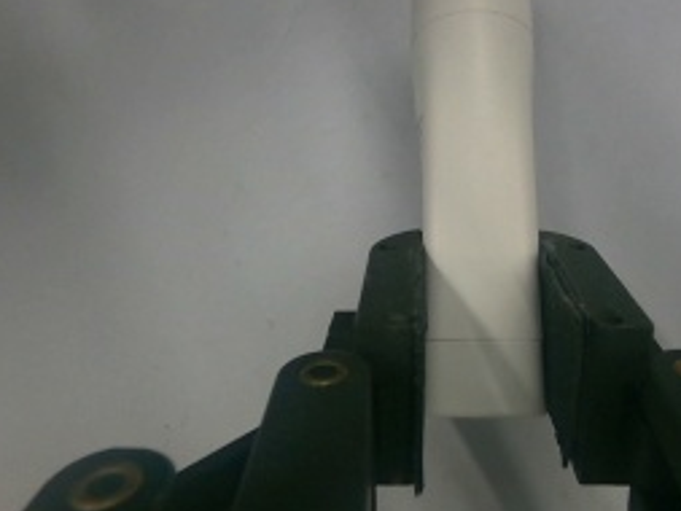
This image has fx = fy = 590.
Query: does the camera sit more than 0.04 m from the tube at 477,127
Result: Yep
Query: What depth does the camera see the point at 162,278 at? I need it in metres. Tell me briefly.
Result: 0.143 m or so.
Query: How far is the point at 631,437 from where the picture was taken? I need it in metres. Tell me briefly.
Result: Approximately 0.066 m.
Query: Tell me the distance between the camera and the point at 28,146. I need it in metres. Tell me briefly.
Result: Its depth is about 0.166 m.
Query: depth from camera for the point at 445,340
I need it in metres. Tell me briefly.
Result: The point at 445,340 sits about 0.079 m away.
